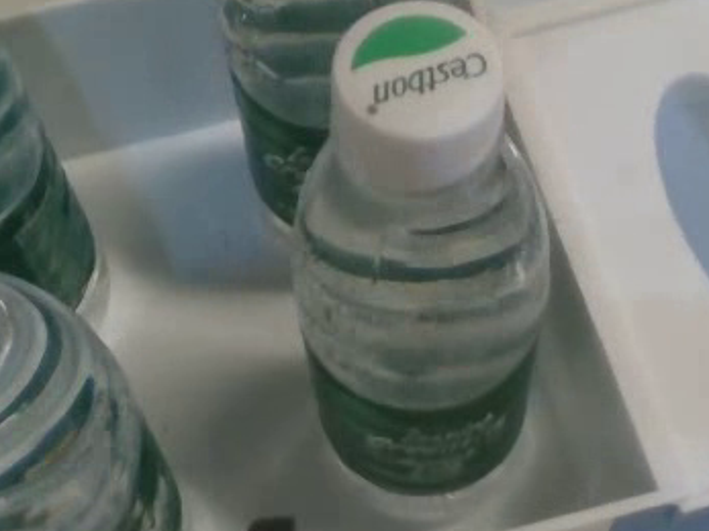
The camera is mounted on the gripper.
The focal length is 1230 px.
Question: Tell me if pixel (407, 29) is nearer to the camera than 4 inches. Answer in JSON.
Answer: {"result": false}

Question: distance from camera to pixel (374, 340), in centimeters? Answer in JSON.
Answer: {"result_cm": 27.0}

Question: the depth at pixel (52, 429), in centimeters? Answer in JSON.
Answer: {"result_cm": 24.6}

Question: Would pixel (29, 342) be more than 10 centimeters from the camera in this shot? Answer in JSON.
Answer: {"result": true}

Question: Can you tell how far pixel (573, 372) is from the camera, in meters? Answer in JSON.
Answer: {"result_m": 0.360}

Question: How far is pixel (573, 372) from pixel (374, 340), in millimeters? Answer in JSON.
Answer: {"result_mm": 109}

